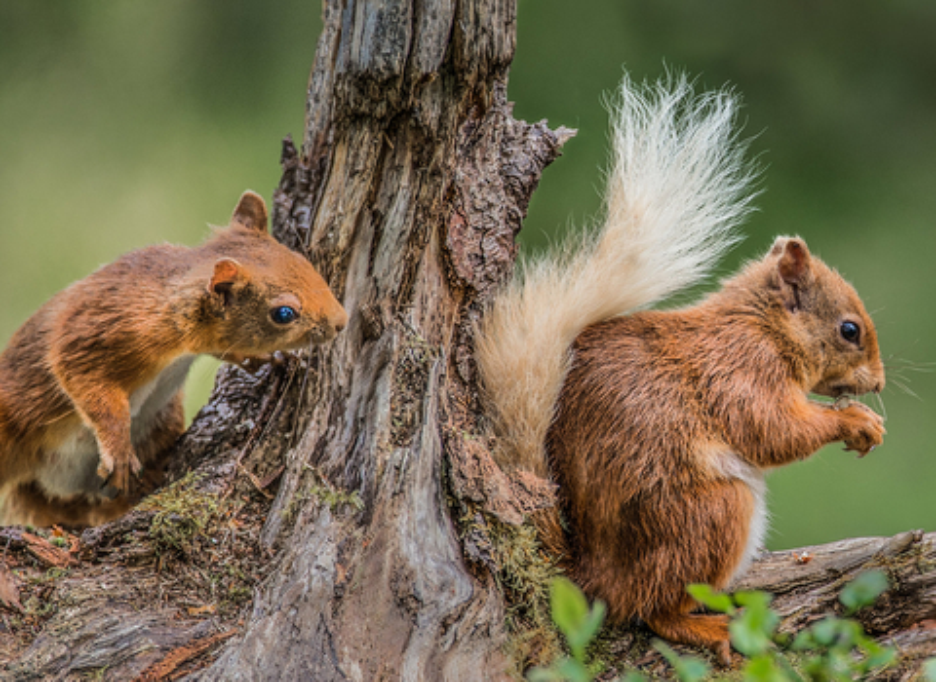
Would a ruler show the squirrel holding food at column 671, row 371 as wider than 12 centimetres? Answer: yes
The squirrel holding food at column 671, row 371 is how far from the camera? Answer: Somewhere near 52.2 centimetres.
